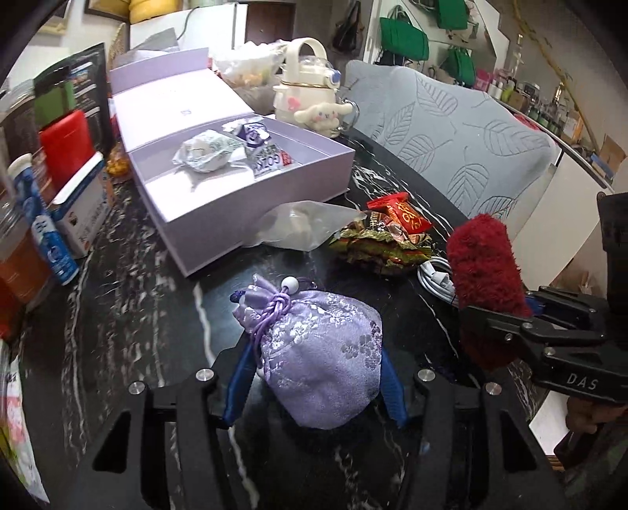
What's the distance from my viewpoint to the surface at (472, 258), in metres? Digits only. 0.127
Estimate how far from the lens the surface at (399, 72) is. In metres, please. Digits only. 0.431
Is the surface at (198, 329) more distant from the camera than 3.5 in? Yes
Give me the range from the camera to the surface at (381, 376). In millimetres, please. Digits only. 91
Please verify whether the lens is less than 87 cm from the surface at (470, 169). Yes
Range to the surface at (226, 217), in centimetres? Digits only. 18.7
